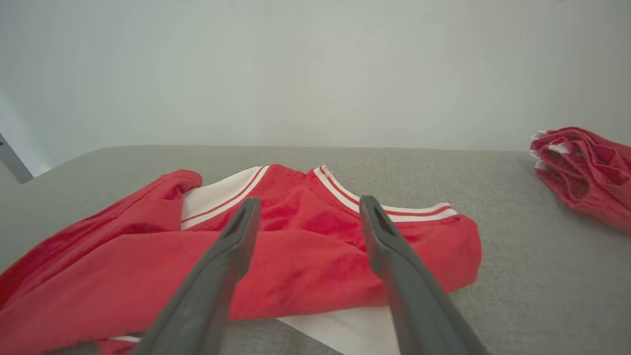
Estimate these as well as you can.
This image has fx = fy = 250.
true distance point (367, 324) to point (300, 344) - 4 centimetres.
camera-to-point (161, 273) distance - 17 centimetres.
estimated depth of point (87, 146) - 78 centimetres.
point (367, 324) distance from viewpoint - 16 centimetres.
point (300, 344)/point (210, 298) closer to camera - Point (210, 298).
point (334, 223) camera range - 22 centimetres.
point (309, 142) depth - 58 centimetres.
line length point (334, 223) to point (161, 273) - 13 centimetres.
